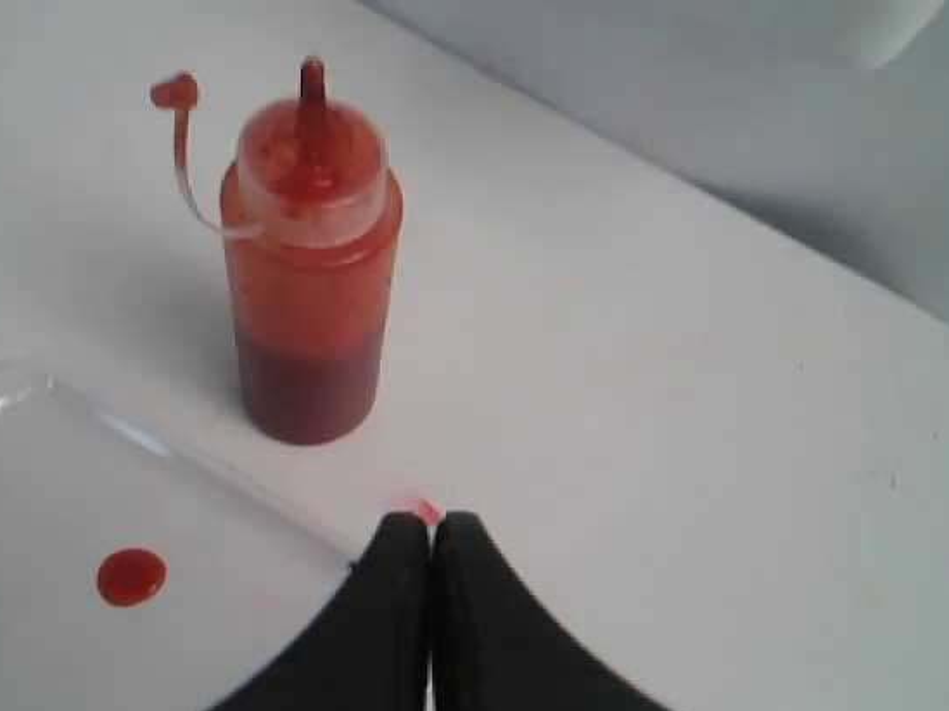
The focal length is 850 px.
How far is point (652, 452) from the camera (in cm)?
45.7
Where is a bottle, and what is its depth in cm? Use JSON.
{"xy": [308, 198], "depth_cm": 29.3}
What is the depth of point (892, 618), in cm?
42.8
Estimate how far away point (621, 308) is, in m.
0.502
